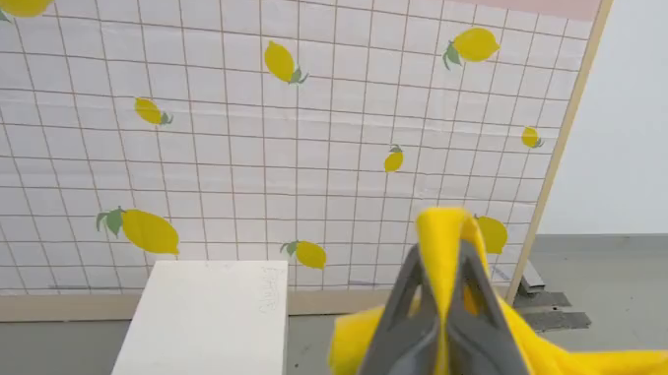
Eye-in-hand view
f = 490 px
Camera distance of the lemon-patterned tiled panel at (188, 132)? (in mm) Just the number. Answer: 787
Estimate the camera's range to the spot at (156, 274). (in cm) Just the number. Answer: 88.6
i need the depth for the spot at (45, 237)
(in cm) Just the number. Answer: 87.3
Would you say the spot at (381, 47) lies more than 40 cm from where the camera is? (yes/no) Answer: Yes.
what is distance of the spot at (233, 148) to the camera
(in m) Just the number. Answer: 0.803
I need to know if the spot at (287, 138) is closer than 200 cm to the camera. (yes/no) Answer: Yes.
